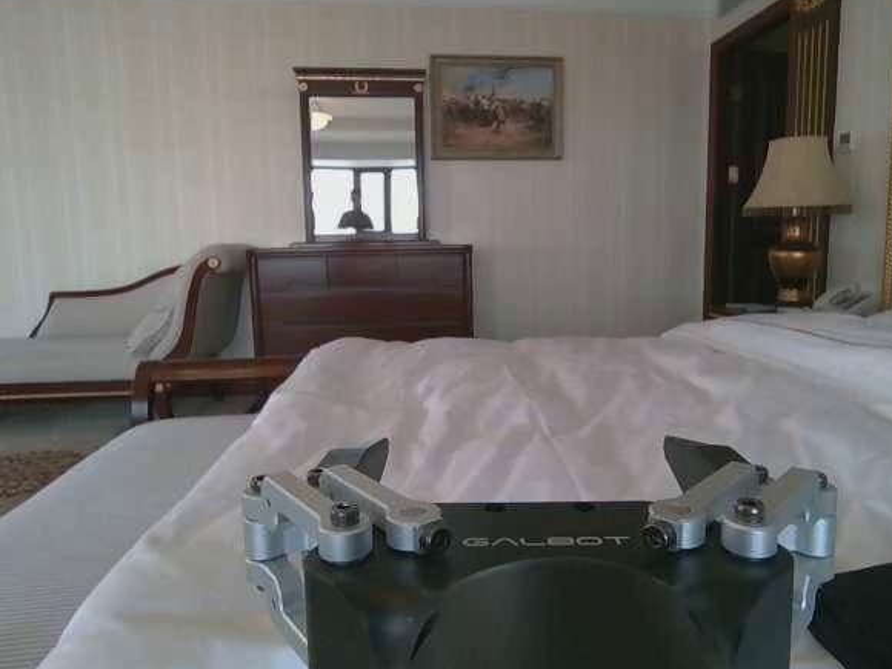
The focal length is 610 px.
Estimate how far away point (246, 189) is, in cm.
352.6
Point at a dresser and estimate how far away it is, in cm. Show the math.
Pixel: (397, 291)
Edges: (252, 303), (472, 287)
Size in the image = √((472 - 252)² + (303 - 287)²) = 221 px
Actual size ≈ 114.6 cm
Depth = focal length · actual size / size in the image = 610 · 114.6 / 221 = 316.3 cm
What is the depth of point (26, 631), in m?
0.745
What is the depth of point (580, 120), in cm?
376.4
